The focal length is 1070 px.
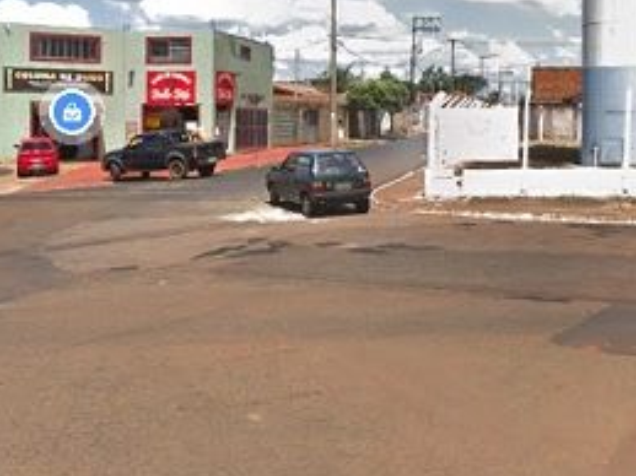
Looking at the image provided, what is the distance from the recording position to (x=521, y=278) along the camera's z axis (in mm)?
12933

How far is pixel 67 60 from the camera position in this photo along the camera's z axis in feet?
177

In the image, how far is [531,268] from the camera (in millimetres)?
13823

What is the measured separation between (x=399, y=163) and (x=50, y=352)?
39.1 meters

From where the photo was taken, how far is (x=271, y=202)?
2806cm

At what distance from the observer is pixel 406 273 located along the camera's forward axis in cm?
1379

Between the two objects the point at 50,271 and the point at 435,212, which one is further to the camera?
the point at 435,212

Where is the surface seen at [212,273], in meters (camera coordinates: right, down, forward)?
(-1.45, 0.48, 14.94)

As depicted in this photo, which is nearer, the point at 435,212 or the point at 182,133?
the point at 435,212

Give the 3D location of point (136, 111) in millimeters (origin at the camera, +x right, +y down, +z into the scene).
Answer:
(-9277, -6536, 55096)

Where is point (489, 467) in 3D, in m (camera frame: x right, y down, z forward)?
(0.93, 1.23, 5.81)

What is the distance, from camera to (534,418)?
6.74m

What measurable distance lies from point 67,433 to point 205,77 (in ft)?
162

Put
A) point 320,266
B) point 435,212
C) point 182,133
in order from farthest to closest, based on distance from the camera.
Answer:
1. point 182,133
2. point 435,212
3. point 320,266

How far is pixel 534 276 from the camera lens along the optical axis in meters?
13.1

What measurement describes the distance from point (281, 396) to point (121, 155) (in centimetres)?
3411

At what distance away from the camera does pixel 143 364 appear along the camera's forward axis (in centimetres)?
876

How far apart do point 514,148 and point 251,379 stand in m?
19.4

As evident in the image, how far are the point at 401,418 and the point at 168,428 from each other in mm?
1461

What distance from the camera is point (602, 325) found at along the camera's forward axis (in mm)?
9771

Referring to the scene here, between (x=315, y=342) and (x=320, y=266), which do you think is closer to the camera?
(x=315, y=342)

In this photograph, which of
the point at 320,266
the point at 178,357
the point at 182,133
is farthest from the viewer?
the point at 182,133

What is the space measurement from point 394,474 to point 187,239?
1504 centimetres
